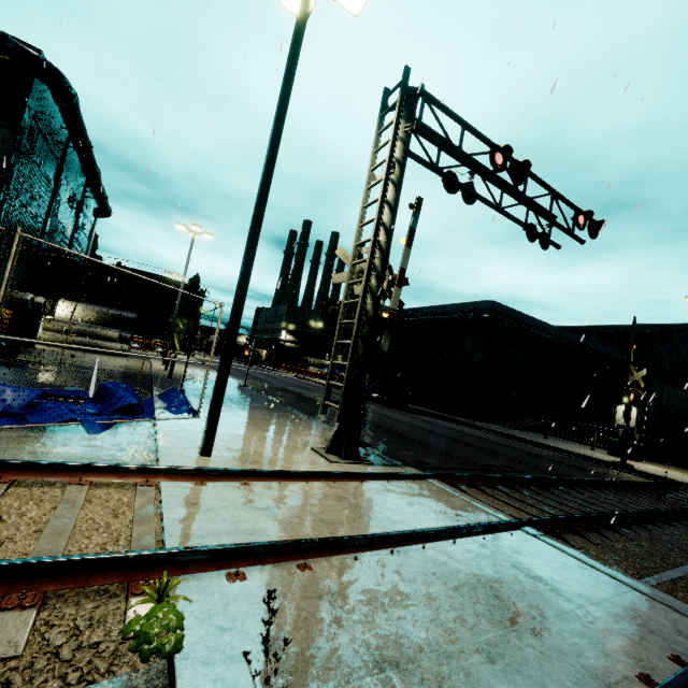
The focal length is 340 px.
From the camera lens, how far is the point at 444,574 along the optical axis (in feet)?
11.9

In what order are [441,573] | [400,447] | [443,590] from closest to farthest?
[443,590] → [441,573] → [400,447]

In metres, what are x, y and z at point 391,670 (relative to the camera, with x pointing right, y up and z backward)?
(0.32, -2.17, -2.29)

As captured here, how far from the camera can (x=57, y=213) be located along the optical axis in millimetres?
26094

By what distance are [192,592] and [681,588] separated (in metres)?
6.50

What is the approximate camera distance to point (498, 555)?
14.2 feet

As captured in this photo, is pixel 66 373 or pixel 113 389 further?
pixel 66 373

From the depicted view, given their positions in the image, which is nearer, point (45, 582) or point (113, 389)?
point (45, 582)

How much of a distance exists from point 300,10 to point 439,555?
9.42 meters

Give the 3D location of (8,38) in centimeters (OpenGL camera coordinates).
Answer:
(-1546, 1407, -1583)

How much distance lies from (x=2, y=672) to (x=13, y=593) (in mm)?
499

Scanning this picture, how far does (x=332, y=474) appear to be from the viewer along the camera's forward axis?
5.97 m

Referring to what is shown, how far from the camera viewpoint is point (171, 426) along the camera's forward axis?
24.9ft

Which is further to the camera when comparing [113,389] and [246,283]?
[113,389]

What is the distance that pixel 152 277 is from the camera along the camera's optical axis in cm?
5725

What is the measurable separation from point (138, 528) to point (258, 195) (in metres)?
5.39

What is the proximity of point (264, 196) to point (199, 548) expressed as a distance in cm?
561

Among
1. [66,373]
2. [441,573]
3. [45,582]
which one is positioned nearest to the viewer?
[45,582]

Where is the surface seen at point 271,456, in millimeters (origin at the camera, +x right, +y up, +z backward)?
(-1425, -2207, -6758)

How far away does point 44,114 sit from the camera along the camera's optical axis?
65.6 feet

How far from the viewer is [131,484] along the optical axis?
14.8 feet

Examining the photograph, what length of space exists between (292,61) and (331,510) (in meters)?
7.89

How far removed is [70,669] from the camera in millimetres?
2010
